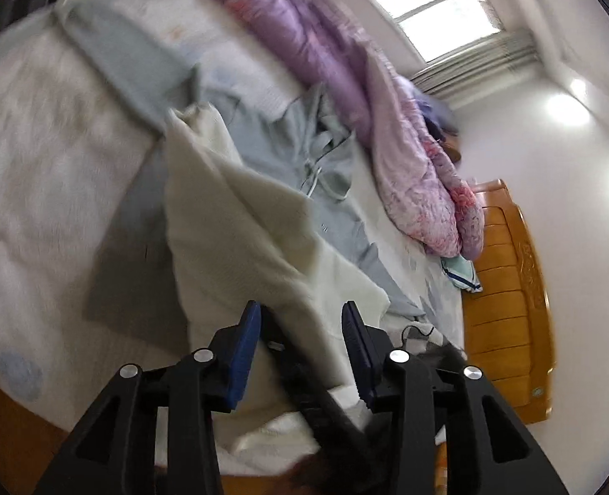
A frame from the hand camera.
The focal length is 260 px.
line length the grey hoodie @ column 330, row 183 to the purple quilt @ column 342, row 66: 49.5 centimeters
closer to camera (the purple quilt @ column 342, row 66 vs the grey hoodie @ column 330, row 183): the grey hoodie
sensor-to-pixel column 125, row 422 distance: 4.3 centimeters
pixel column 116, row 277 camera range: 20.5 centimeters
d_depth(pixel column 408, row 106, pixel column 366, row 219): 33.9 centimeters
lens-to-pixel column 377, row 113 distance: 71.2 centimeters
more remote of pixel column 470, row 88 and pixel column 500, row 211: pixel column 470, row 88
